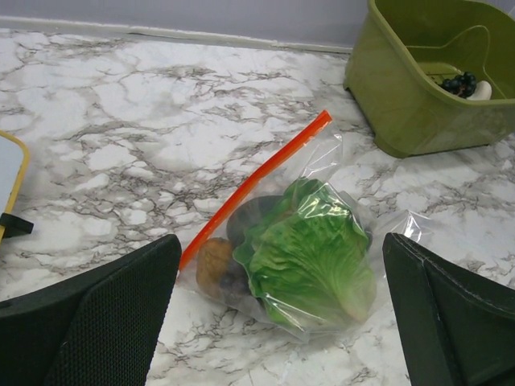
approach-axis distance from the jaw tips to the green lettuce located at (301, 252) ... 9.1 cm
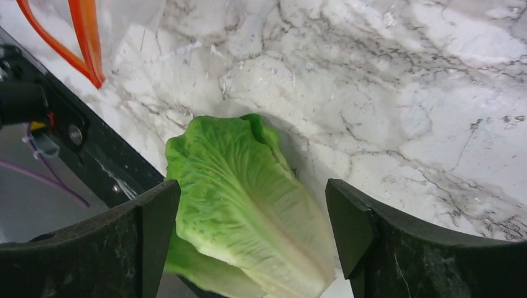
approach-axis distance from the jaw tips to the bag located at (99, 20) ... 25.2 cm
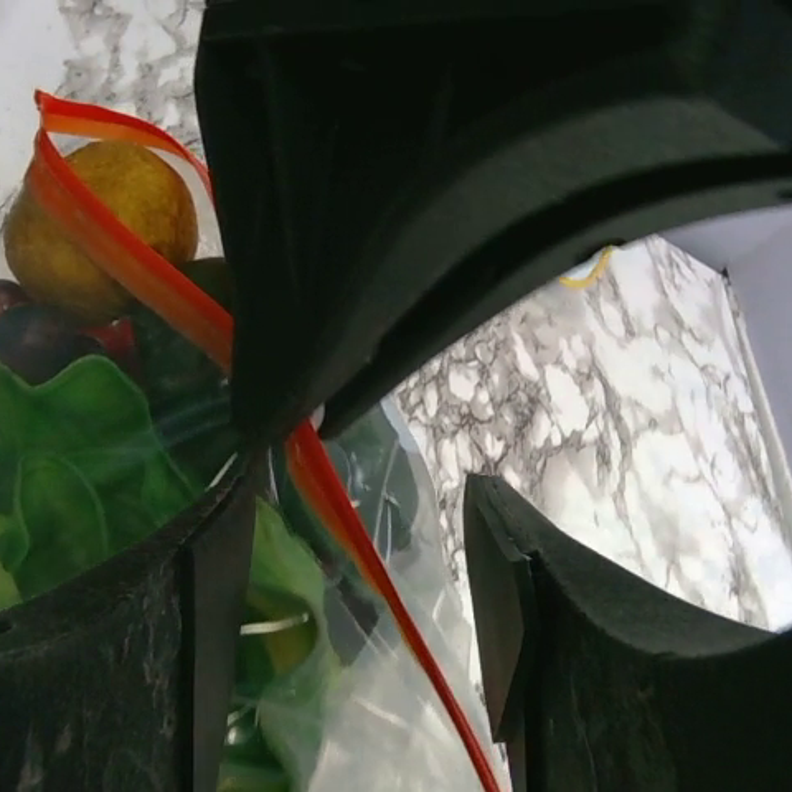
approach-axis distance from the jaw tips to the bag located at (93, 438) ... 1.9 cm
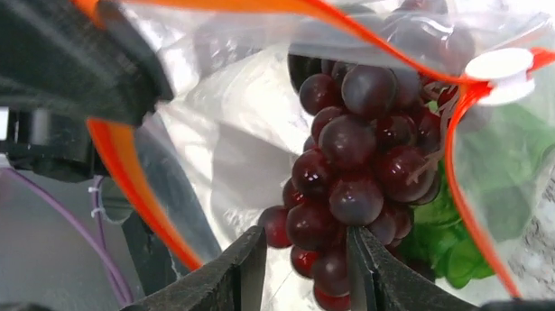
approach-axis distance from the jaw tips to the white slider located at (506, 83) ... 2.3 cm
